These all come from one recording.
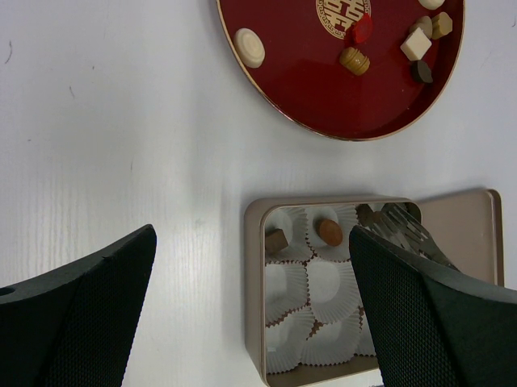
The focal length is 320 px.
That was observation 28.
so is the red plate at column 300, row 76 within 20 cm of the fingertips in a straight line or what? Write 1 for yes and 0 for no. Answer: 0
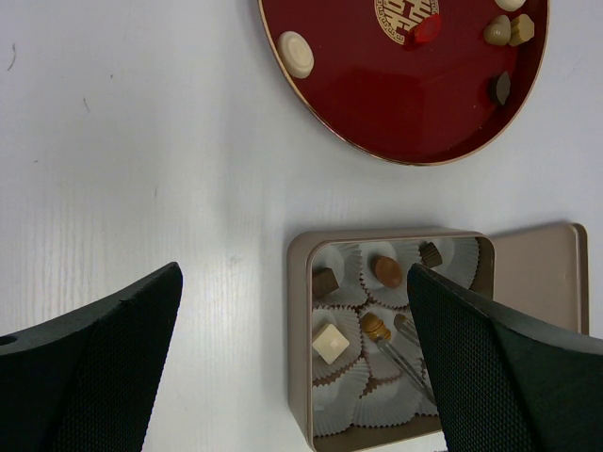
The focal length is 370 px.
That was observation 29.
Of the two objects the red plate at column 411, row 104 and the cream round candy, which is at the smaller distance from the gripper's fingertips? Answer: the cream round candy
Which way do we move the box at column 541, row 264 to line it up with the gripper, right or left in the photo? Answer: left
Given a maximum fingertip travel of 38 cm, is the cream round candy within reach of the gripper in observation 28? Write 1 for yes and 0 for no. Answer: 1
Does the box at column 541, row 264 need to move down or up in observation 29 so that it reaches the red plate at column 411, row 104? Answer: up
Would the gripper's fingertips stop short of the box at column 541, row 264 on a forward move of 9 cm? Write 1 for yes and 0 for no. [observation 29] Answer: 1
